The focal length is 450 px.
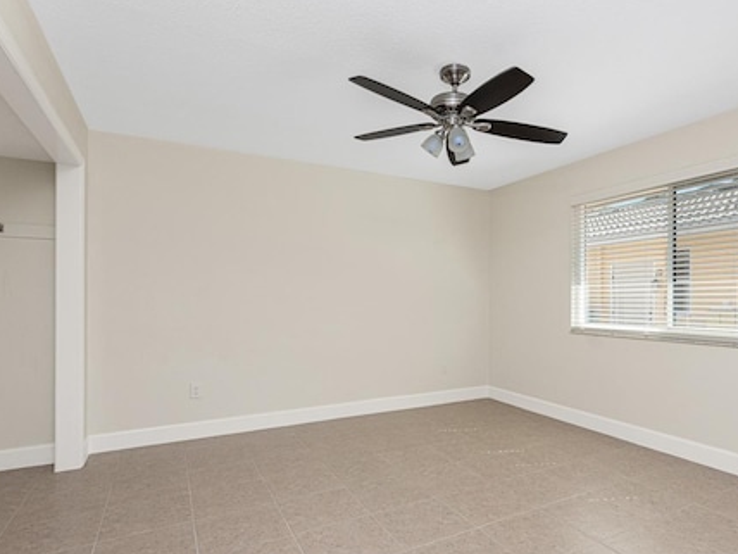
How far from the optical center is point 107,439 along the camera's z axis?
12.6ft

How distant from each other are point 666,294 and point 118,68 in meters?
4.05

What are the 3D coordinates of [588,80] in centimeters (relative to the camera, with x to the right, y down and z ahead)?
(135, -119, 265)

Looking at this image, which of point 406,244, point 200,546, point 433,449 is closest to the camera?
point 200,546

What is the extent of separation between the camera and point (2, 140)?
11.1ft

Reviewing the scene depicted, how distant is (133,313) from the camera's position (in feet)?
13.1

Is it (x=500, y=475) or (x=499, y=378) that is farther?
(x=499, y=378)

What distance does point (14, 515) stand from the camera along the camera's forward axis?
2.77m

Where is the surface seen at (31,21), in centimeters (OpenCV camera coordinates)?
(-152, -117, 242)

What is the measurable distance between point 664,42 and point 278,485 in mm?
3418

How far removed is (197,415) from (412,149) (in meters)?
2.98

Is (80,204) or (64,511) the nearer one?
(64,511)

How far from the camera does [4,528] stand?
8.55 feet

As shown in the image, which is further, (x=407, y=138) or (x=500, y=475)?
(x=407, y=138)

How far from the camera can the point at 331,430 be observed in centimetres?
414

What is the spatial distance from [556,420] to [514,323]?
1.18 metres

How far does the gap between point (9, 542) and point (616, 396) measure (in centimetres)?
410

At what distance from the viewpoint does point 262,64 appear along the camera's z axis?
2759mm

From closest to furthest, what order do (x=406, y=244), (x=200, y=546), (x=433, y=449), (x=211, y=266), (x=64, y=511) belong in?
(x=200, y=546)
(x=64, y=511)
(x=433, y=449)
(x=211, y=266)
(x=406, y=244)

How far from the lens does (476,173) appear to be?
4710 millimetres

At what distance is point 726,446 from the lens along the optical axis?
2.77 meters

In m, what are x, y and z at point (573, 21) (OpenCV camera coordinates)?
(0.99, -1.22, 2.13)

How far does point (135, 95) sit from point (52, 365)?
2.06m
